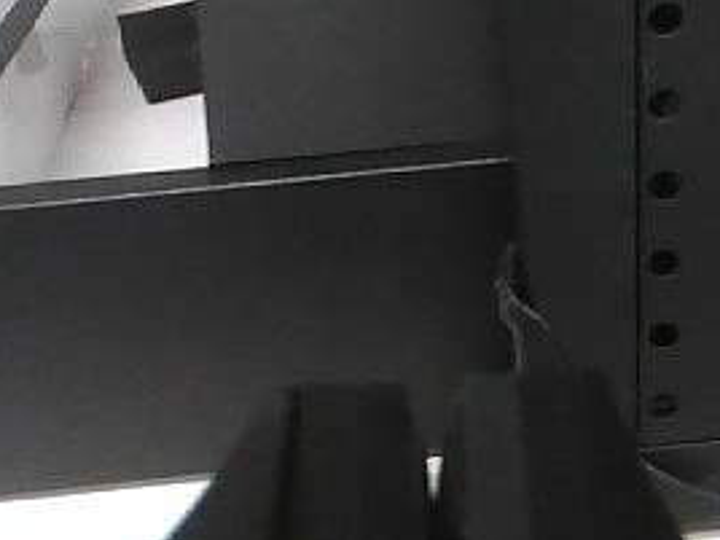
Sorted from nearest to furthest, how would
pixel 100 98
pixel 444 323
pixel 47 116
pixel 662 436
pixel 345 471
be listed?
pixel 345 471 < pixel 662 436 < pixel 444 323 < pixel 47 116 < pixel 100 98

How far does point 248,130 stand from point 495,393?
177mm

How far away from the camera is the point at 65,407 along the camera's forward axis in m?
0.289

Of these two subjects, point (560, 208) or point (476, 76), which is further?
point (476, 76)

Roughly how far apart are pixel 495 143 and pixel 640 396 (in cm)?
5.8

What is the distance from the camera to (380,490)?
0.095m

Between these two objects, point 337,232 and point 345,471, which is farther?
point 337,232

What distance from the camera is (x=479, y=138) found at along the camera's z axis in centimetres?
27.2

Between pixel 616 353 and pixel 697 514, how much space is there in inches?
1.72

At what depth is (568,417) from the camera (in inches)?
3.98

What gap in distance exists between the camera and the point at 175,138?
430 mm

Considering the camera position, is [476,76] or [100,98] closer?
[476,76]

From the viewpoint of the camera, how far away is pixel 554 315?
24.4cm

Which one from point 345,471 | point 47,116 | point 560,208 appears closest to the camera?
point 345,471

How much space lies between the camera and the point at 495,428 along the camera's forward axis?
99 mm

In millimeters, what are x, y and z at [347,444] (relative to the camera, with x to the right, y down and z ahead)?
(-1, 13, 102)

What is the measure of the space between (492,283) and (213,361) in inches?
2.42

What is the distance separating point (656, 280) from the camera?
0.792 feet

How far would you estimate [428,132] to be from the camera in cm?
27.2

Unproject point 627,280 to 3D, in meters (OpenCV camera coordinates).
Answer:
(0.049, 0.002, 0.241)

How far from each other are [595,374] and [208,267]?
0.174 meters

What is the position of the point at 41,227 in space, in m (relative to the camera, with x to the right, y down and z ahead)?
(-0.063, -0.009, 0.267)
